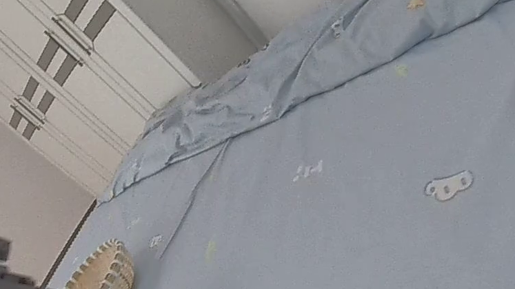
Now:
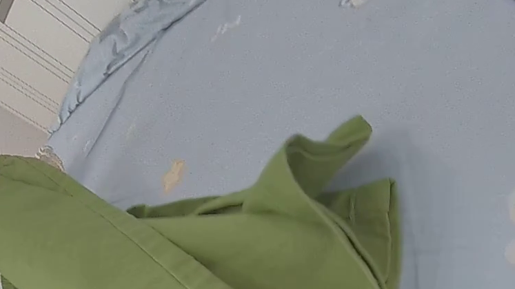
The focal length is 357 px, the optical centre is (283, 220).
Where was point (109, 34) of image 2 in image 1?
[171, 124]
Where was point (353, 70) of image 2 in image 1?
[442, 273]
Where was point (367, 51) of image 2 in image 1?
[453, 256]
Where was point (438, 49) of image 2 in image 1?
[512, 274]
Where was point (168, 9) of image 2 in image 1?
[237, 118]
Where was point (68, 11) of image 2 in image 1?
[127, 86]
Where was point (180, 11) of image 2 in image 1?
[251, 125]
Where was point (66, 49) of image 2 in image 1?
[120, 121]
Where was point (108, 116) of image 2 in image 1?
[178, 219]
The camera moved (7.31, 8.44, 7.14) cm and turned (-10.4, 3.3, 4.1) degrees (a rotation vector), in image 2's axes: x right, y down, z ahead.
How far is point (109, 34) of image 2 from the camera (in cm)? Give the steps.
Match in image 1: (171, 124)
Lens distortion: too large to triangulate
Depth by eye ~ 88.2 cm
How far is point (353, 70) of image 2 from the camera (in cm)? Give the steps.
Match in image 1: (442, 273)
Lens distortion: too large to triangulate
Depth by eye ~ 23.0 cm
